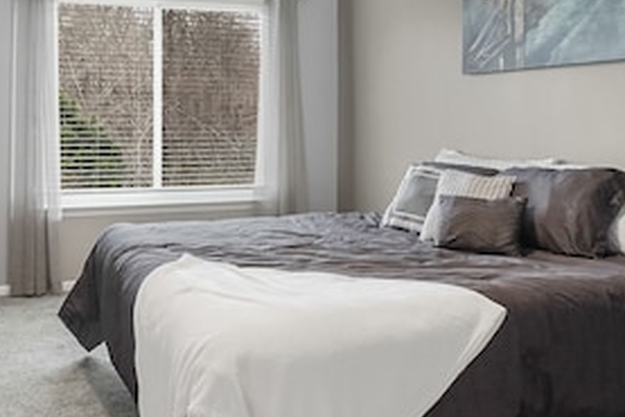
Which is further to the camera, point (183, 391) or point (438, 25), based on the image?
point (438, 25)

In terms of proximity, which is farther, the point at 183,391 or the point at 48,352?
the point at 48,352

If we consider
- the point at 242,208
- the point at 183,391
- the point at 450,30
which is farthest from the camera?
the point at 242,208

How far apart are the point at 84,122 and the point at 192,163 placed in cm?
85

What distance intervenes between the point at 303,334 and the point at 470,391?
61 cm

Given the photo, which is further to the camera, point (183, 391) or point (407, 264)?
point (407, 264)

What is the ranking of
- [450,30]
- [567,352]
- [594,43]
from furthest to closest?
1. [450,30]
2. [594,43]
3. [567,352]

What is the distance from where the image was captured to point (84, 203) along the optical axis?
492cm

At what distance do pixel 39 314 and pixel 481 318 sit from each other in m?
2.97

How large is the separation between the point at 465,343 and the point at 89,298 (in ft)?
6.00

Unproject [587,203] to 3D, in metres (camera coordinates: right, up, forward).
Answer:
(1.12, 0.03, 3.12)

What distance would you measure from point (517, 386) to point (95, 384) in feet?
6.01

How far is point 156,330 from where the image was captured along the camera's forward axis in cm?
228

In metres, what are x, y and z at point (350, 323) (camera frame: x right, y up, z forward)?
(0.10, -0.31, 2.08)

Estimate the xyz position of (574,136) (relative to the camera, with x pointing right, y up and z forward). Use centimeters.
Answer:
(126, 36, 365)

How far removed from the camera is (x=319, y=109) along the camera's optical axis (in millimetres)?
5579

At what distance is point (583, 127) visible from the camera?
11.8 feet

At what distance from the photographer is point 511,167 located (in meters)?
3.62

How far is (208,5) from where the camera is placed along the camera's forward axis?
16.9 ft

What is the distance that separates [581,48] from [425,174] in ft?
3.18

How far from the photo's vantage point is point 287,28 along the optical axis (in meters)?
5.30

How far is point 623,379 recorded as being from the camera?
263cm

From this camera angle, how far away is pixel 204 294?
7.45 feet
